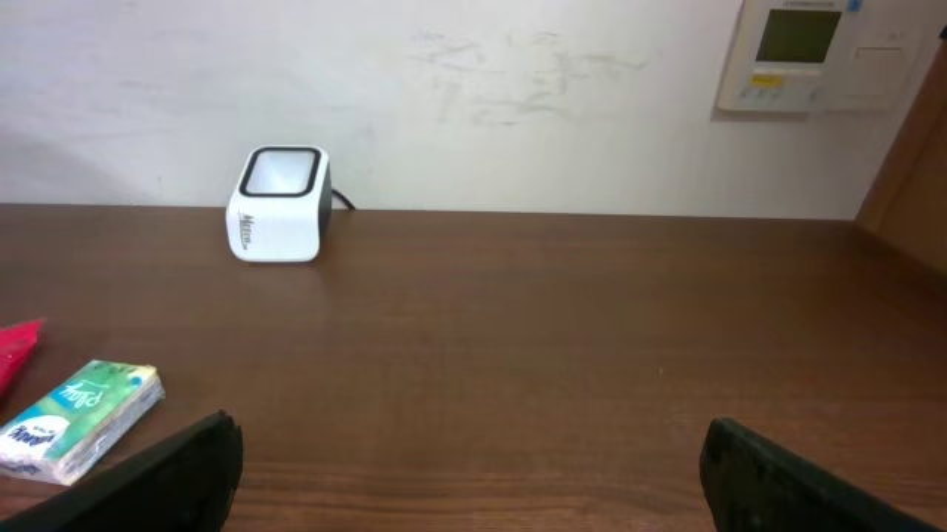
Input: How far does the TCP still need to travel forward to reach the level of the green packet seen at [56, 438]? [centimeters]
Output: Looks like 12.4 centimeters.
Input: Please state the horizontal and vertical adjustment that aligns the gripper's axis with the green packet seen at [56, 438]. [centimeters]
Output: The gripper should go 22.6 centimeters to the left and 12.4 centimeters down.
